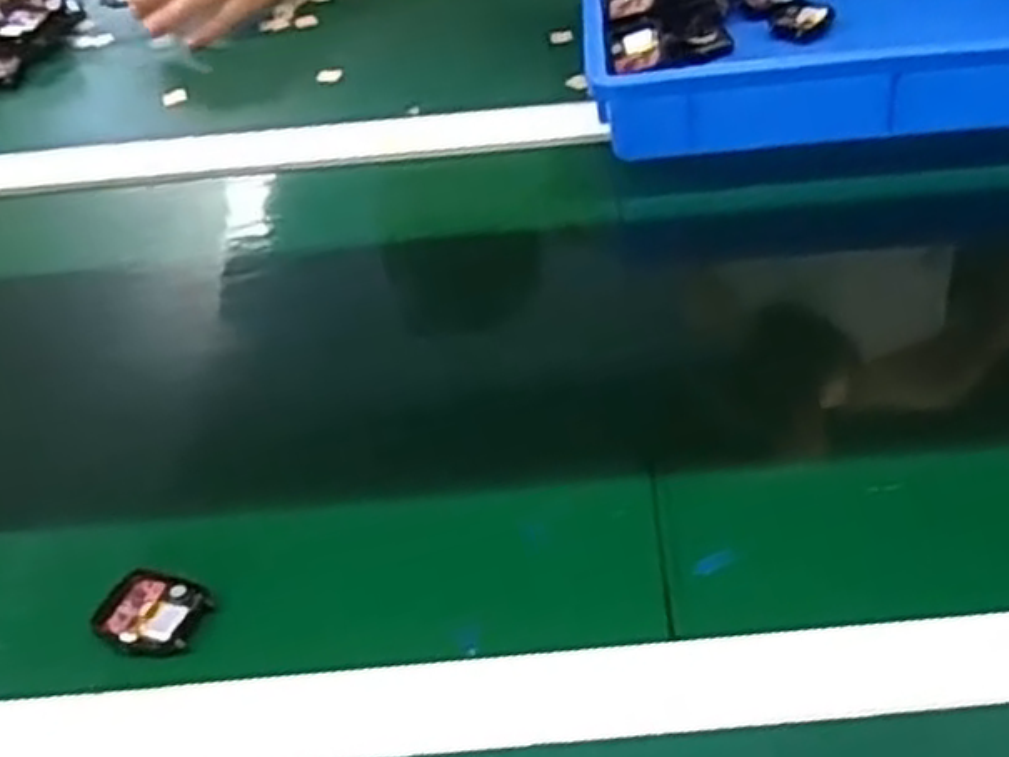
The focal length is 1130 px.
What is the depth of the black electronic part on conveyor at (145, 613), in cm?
49.7
